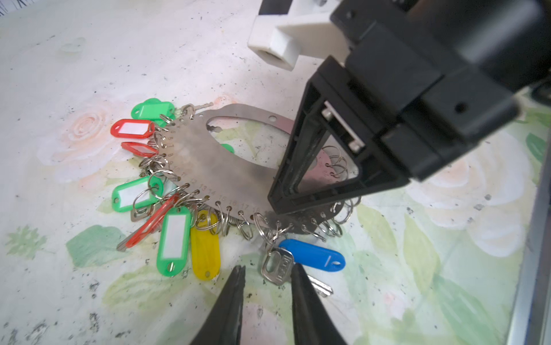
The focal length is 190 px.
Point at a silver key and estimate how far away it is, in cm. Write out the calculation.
Position in the image: (276, 264)
Edge pixels: (271, 282), (282, 248)
Size in the image = √((282 − 271)² + (282 − 248)²) = 36 px
True size ≈ 2.5 cm
Distance = focal length × true size / size in the image = 190 × 2.5 / 36 = 13.2 cm
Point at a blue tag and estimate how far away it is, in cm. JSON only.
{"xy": [316, 258], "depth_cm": 13.8}
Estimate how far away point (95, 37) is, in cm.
28.5
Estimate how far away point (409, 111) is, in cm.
6.5
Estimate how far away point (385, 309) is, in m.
0.14
